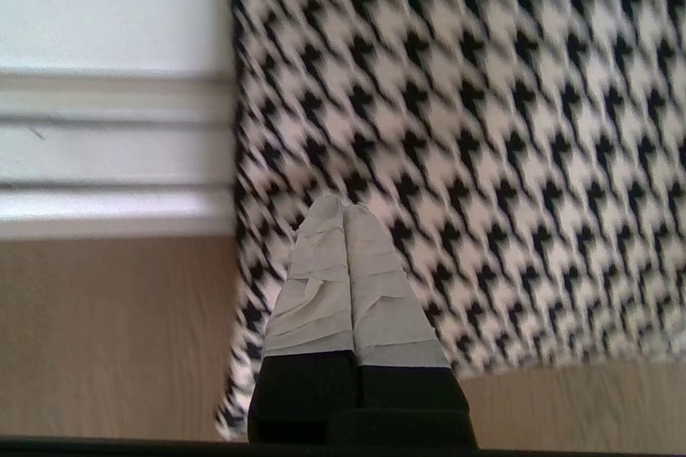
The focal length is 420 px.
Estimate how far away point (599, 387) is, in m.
0.445
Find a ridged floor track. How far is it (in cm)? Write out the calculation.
Pixel: (80, 155)
Edge pixels: (83, 76), (86, 235)
Size in pixels = sqrt((86 - 83)^2 + (235 - 76)^2) = 159 px
Real size ≈ 10.2 cm
Distance from the camera = focal length * real size / size in pixels = 420 * 10.2 / 159 = 26.9 cm
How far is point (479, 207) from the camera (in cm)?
19.5
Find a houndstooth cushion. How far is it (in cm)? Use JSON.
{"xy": [498, 155], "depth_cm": 18.9}
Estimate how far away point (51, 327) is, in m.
0.325
